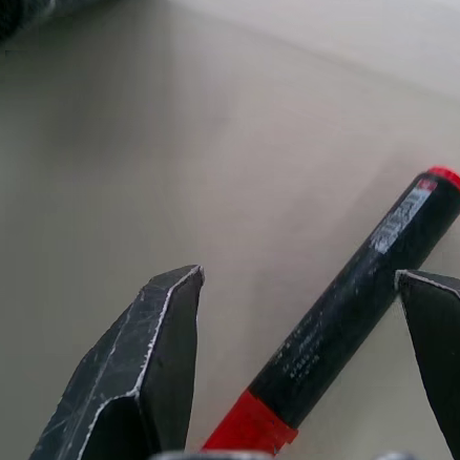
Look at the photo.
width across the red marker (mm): 17
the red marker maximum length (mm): 103
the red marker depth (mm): 119
